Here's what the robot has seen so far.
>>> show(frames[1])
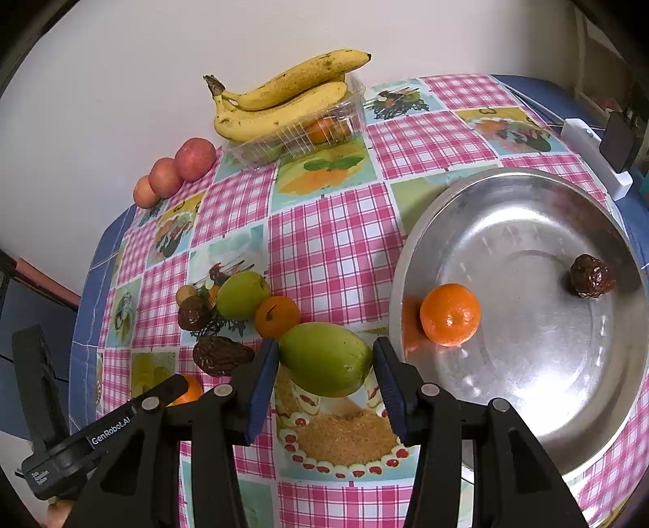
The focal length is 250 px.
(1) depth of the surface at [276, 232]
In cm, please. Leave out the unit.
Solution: 24.1
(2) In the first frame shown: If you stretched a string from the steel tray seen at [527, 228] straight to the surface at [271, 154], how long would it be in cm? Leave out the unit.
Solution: 29.2
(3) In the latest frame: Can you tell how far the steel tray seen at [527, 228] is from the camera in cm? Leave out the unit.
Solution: 15.2
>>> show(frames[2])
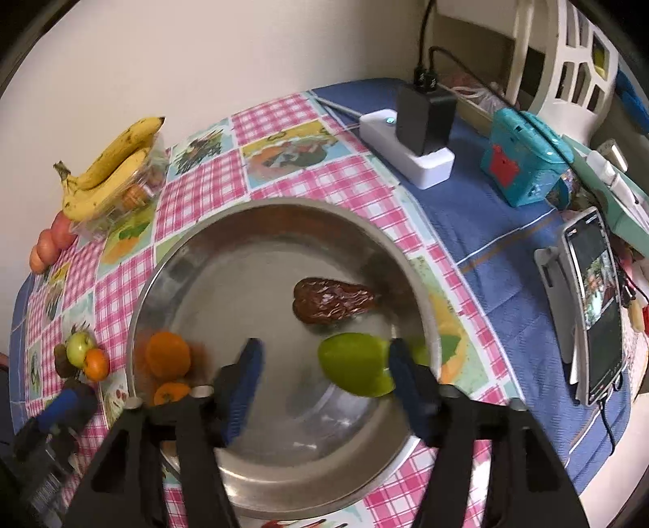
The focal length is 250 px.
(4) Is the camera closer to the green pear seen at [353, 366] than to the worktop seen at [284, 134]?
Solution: Yes
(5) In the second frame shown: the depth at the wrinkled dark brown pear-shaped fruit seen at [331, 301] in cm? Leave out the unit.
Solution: 15.9
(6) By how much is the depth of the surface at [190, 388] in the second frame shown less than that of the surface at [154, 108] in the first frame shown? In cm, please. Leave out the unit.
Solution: 15.1
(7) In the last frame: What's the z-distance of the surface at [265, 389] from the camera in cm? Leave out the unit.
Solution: 16.5
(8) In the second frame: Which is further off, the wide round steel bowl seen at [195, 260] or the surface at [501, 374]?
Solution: wide round steel bowl seen at [195, 260]
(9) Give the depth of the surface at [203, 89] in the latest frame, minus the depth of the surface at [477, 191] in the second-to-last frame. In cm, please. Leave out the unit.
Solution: 13.1
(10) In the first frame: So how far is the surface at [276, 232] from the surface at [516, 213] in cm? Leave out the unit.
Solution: 22.5
